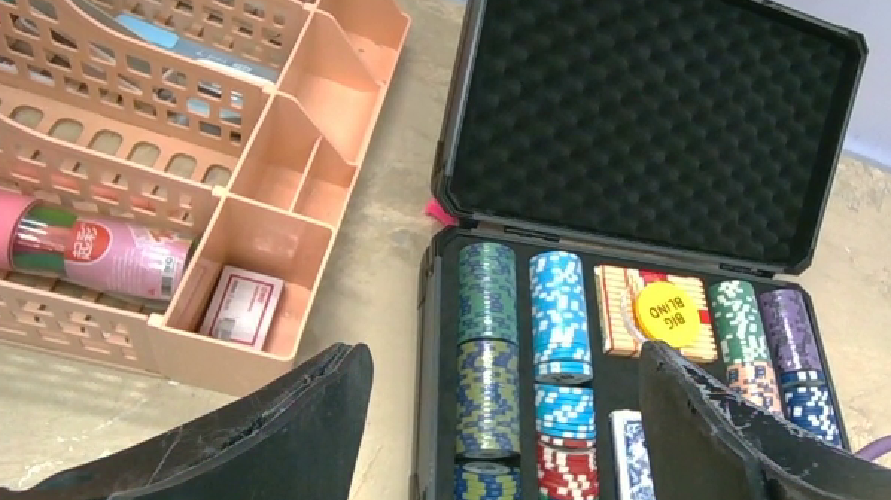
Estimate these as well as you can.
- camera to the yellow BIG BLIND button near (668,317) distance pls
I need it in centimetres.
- 45 cm.
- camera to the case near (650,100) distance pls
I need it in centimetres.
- 50 cm.
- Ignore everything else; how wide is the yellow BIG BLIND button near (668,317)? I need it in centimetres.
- 5 cm.
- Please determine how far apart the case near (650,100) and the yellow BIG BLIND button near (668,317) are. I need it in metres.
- 0.17 m.
